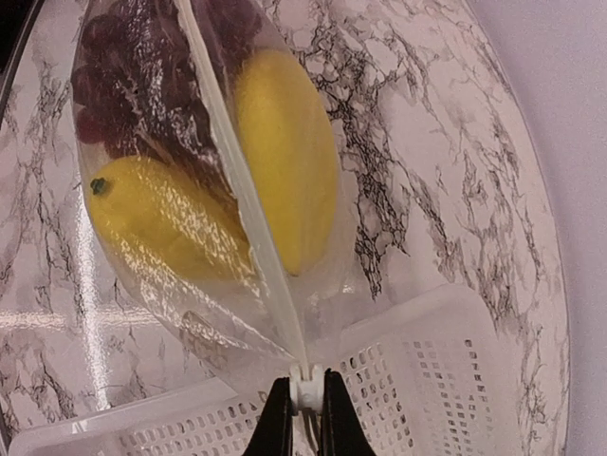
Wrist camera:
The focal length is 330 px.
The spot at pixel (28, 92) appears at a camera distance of 0.260 metres.
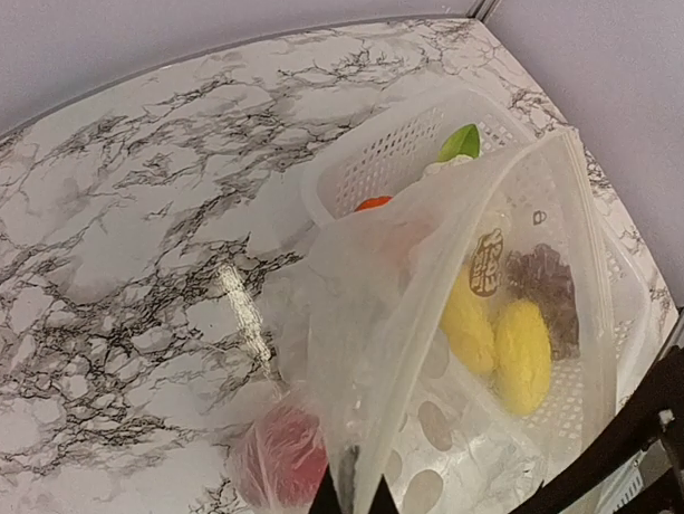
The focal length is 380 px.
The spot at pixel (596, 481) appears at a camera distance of 0.084 metres.
